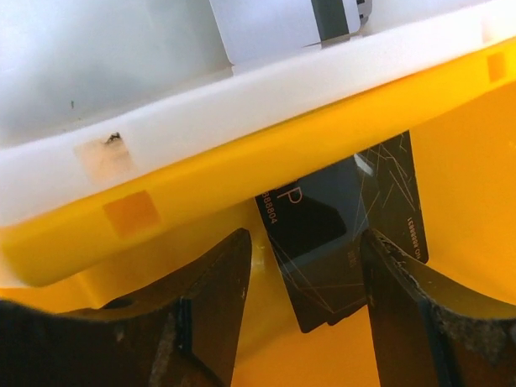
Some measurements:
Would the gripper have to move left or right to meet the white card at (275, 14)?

left

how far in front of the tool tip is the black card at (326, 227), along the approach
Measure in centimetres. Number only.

0.8

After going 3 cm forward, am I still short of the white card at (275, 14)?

yes

